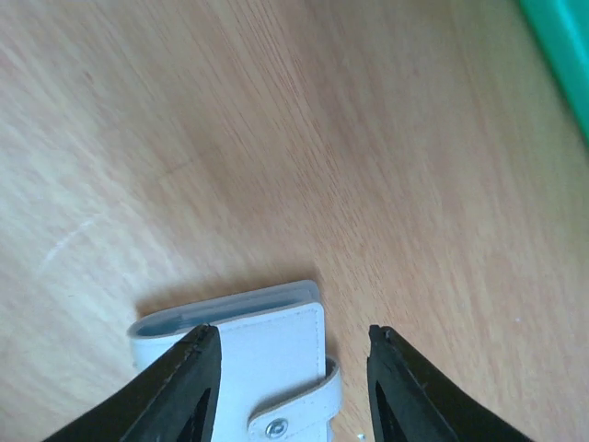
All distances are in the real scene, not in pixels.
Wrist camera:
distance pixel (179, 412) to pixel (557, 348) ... 25 centimetres
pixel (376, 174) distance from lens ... 15 centimetres
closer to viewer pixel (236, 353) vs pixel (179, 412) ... Pixel (179, 412)
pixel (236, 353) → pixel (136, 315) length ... 4 centimetres
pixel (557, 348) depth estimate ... 22 centimetres
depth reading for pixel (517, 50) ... 16 centimetres
